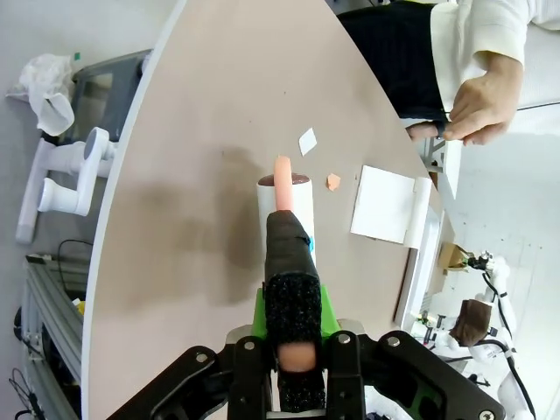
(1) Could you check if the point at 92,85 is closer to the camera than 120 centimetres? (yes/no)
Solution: yes
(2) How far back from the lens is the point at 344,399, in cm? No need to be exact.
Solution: I'd estimate 8 centimetres.
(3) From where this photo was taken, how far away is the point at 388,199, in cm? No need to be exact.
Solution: Roughly 45 centimetres.
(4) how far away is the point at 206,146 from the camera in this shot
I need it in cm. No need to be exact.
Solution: That's 22 centimetres.
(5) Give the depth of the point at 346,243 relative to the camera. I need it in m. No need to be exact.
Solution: Looks like 0.45 metres.
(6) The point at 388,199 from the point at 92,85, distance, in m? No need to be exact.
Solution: It's about 0.96 metres.
